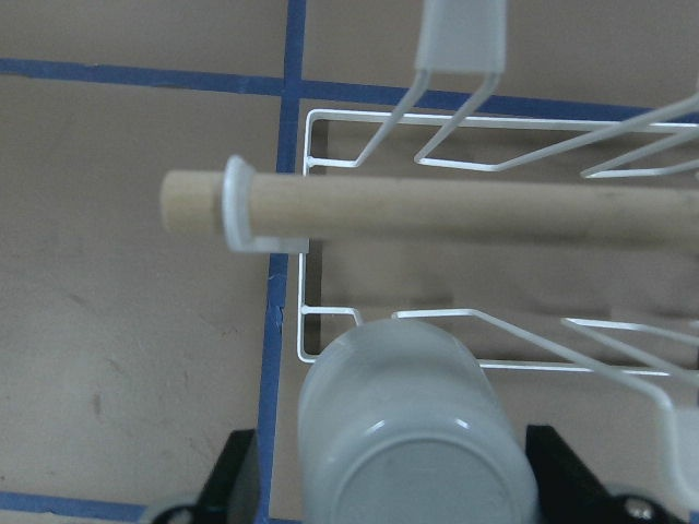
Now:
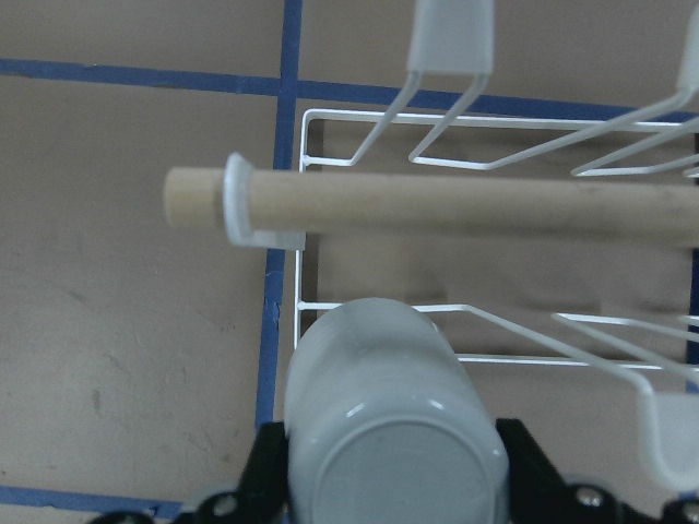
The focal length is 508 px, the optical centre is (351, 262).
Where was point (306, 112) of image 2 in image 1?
[310, 113]
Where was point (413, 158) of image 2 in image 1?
[419, 160]
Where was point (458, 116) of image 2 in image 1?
[467, 116]
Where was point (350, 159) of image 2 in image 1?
[354, 161]
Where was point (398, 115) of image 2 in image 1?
[405, 115]
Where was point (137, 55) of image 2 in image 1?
[138, 54]
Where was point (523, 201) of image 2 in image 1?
[538, 207]
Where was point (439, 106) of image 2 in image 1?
[448, 106]
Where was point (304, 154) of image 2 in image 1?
[307, 155]
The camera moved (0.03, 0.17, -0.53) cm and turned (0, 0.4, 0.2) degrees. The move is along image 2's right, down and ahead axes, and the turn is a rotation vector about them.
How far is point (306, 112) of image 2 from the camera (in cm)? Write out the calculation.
Same point in image 1: (310, 113)
Lens distortion: small
With the camera's turn undone = (310, 113) rotated by (0, -0.4, -0.2) degrees = (306, 113)
Parallax in y = 113 − 112 = 1 px, too small to triangulate
Depth ≈ 27.3 cm
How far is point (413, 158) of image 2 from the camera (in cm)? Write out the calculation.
Same point in image 1: (419, 160)
Lens distortion: small
With the camera's turn undone = (419, 160) rotated by (0, -0.4, -0.2) degrees = (415, 160)
Parallax in x = 415 − 413 = 2 px, too small to triangulate
Depth ≈ 28.0 cm
